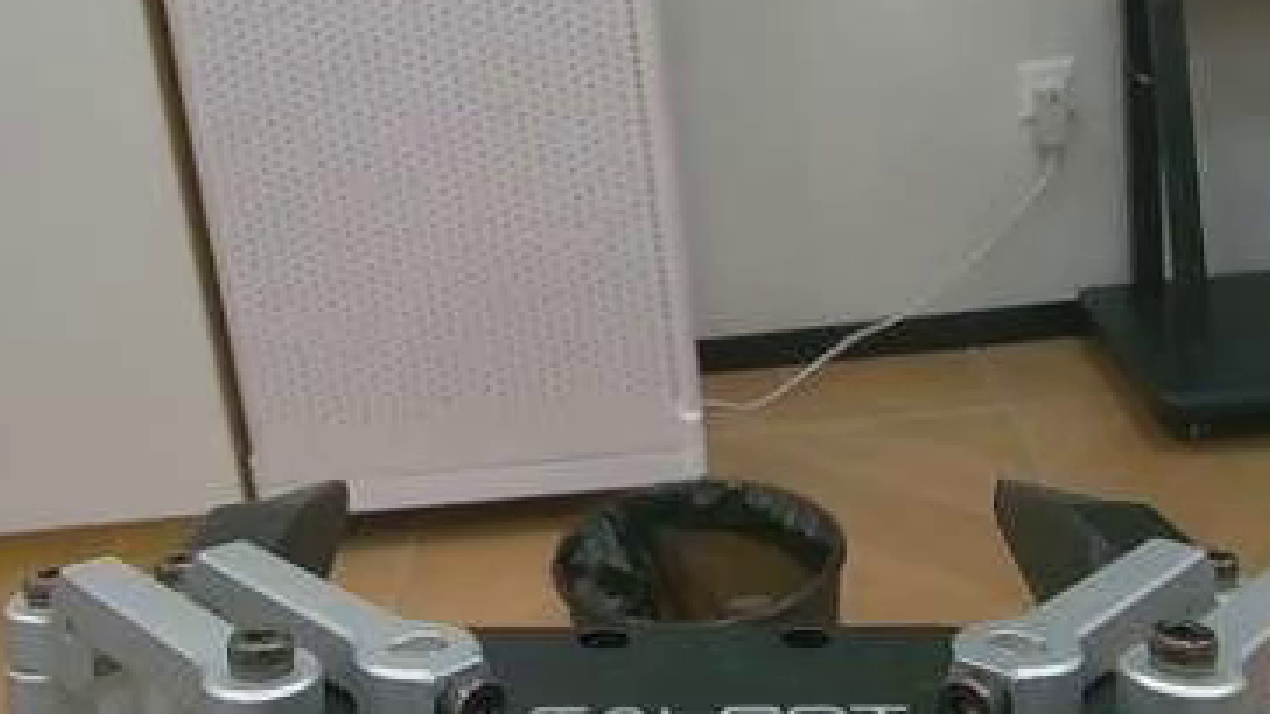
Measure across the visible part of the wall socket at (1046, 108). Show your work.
True span ≈ 12.8 cm
Edges: (1046, 61), (1046, 148)
Span in the image = 148 - 61 = 87 px
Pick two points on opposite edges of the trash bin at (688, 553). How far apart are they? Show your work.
True span ≈ 22.9 cm
Edges: (554, 556), (844, 551)
Span in the image = sqrt((844 - 554)^2 + (556 - 551)^2) = 290 px
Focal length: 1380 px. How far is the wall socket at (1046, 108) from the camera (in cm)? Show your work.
Distance from the camera = focal length * true span / span in the image = 1380 * 12.8 / 87 = 203.0 cm
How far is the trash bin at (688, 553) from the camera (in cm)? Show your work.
Distance from the camera = focal length * true span / span in the image = 1380 * 22.9 / 290 = 109.0 cm
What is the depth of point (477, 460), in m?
1.682
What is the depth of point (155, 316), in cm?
164.8
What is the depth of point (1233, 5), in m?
1.987
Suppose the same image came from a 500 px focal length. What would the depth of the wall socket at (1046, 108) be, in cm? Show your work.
Distance from the camera = focal length * true span / span in the image = 500 * 12.8 / 87 = 73.6 cm
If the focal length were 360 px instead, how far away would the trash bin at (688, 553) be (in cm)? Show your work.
Distance from the camera = focal length * true span / span in the image = 360 * 22.9 / 290 = 28.4 cm
